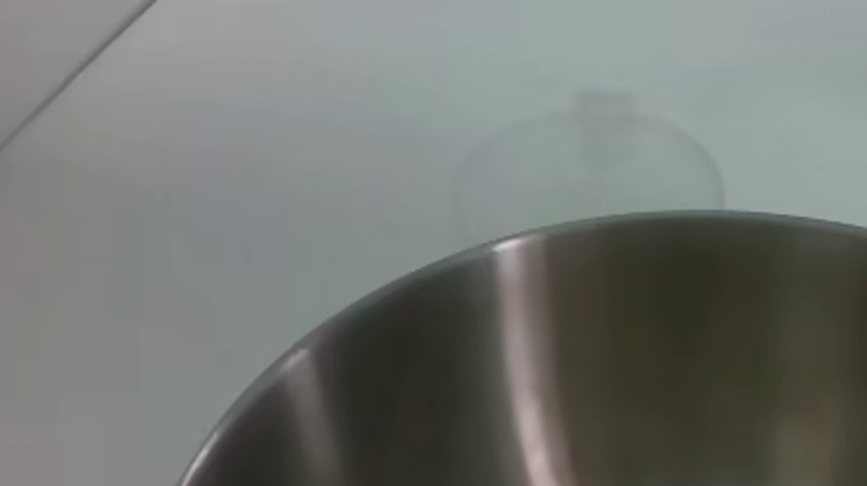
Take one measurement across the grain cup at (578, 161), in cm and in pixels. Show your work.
Physical size ≈ 8.6 cm
Opposite edges: (456, 180), (698, 143)
Size in the image = √((698 − 456)² + (180 − 143)²) = 245 px
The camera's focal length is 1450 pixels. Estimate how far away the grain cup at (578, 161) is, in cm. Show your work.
Depth = focal length × physical size ÷ size in the image = 1450 × 8.6 ÷ 245 = 50.9 cm
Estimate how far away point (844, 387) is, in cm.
35.0
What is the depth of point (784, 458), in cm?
36.0
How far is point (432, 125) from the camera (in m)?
0.527
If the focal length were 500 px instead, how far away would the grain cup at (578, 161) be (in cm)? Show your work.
Depth = focal length × physical size ÷ size in the image = 500 × 8.6 ÷ 245 = 17.6 cm
